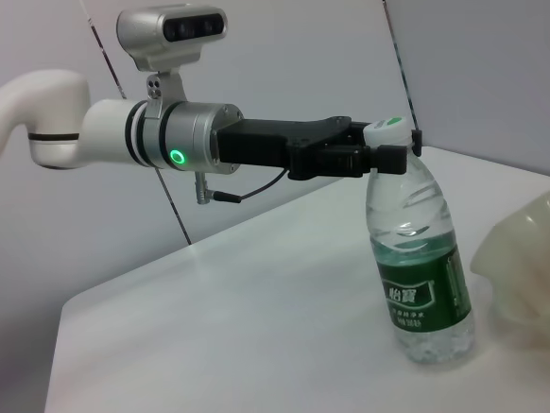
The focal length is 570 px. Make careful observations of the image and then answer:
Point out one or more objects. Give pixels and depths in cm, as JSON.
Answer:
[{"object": "bottle", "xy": [421, 267], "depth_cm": 38.6}]

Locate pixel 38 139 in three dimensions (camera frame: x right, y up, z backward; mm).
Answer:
(-198, 56, -489)

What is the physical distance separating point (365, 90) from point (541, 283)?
491 mm

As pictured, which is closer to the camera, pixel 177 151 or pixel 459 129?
pixel 177 151

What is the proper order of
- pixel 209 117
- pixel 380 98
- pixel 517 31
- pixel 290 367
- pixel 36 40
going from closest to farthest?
pixel 209 117 < pixel 290 367 < pixel 517 31 < pixel 36 40 < pixel 380 98

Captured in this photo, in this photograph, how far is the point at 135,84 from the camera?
0.795 m

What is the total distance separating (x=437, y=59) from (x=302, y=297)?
39.5 cm

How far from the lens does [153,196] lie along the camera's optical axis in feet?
2.773

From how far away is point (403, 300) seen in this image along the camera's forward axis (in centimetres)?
40.2

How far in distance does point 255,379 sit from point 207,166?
193mm

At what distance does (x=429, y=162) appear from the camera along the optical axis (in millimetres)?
834

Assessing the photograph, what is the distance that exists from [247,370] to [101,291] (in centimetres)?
37.6

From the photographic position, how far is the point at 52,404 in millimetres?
574

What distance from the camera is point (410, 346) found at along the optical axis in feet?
1.390

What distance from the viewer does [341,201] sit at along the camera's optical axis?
0.815m

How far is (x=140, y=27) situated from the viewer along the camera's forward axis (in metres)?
0.408

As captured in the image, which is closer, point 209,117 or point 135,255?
point 209,117

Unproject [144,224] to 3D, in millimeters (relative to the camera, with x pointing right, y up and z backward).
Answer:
(-193, -27, -853)
